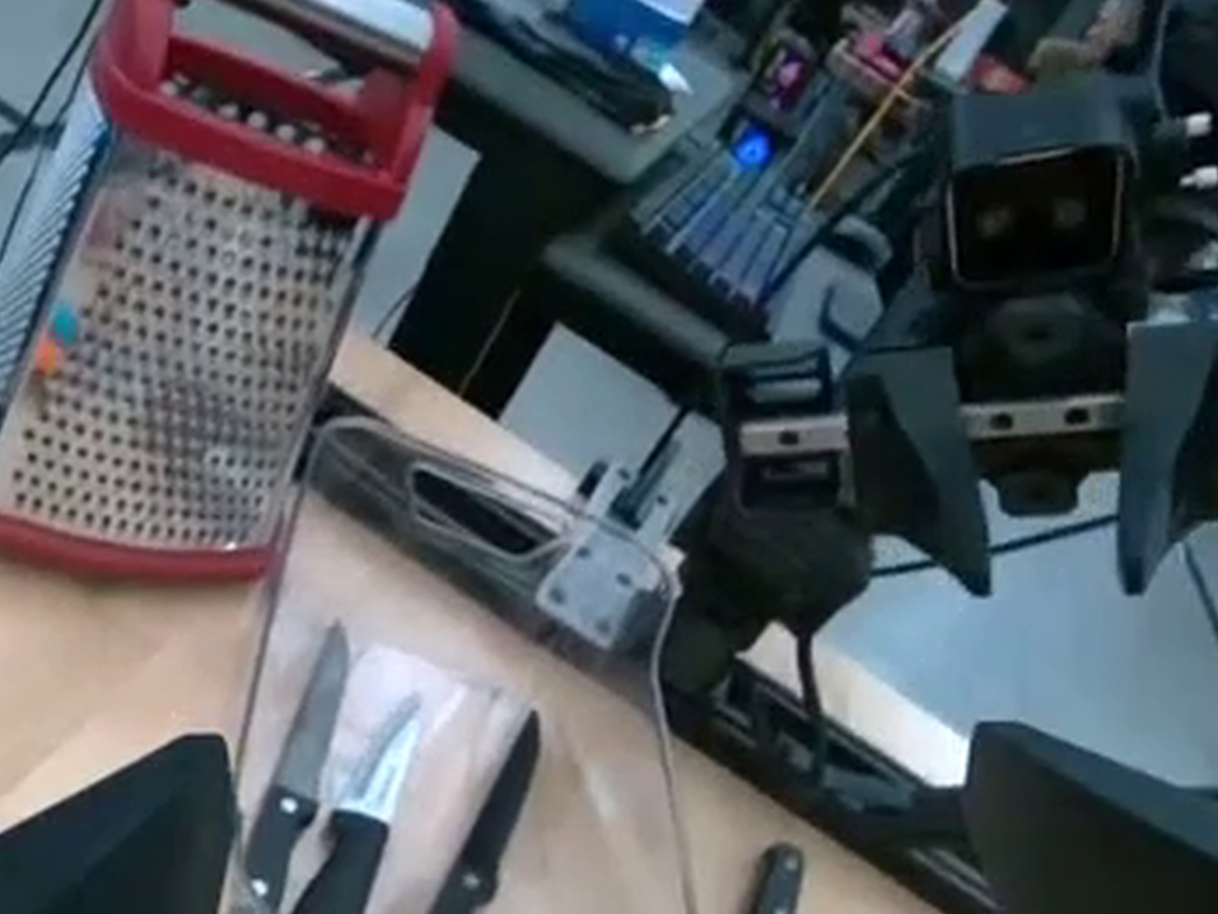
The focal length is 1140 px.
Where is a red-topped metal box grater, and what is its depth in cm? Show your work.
Pixel: (120, 418)
Endpoints: (31, 203), (346, 320)
Span in pixels = sqrt((346 - 31)^2 + (320 - 203)^2) = 336 px
Actual span ≈ 12.4 cm
Depth = focal length * actual span / span in pixels = 1140 * 12.4 / 336 = 42.1 cm
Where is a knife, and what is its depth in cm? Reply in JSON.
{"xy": [470, 877], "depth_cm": 44.9}
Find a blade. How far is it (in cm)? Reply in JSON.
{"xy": [309, 737], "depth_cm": 47.0}
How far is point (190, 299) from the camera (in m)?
0.422
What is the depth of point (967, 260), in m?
0.323
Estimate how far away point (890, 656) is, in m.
2.706
